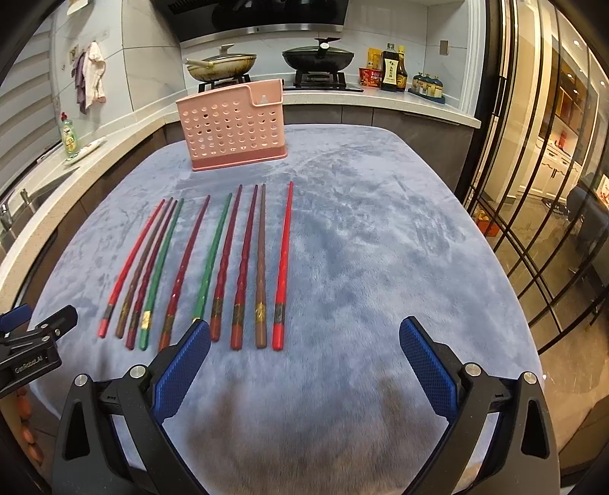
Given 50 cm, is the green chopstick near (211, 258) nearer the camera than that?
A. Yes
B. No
A. Yes
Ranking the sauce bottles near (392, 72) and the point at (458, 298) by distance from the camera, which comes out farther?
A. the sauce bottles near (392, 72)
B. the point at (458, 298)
A. the sauce bottles near (392, 72)
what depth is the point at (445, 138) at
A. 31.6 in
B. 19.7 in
A. 31.6 in
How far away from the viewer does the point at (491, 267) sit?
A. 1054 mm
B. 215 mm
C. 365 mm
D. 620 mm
B. 215 mm
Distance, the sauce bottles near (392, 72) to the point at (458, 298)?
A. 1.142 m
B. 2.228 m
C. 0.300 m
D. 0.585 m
A. 1.142 m
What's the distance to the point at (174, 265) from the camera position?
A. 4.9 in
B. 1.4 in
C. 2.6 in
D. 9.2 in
D. 9.2 in
